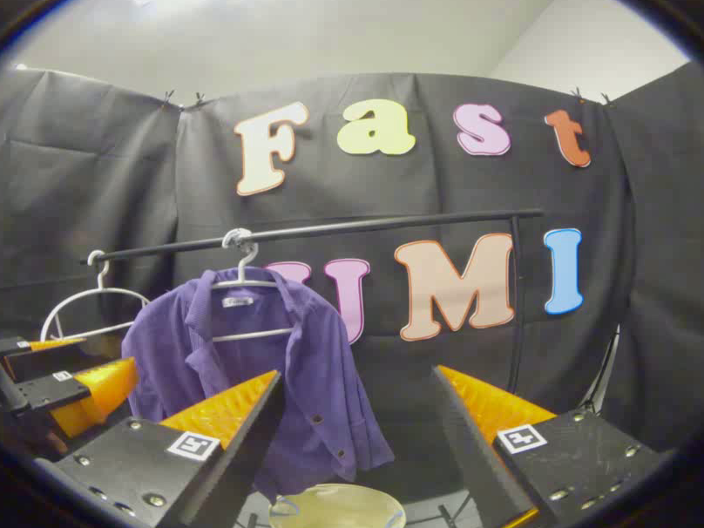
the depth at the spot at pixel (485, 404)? 96 millimetres
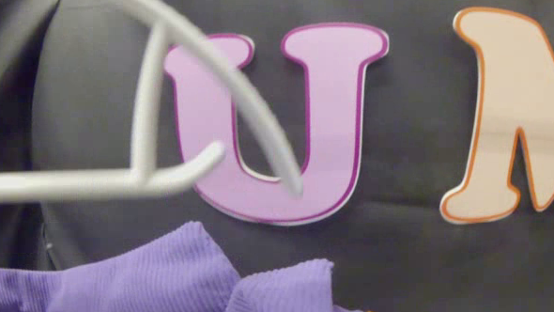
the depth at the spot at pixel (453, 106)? 302 millimetres
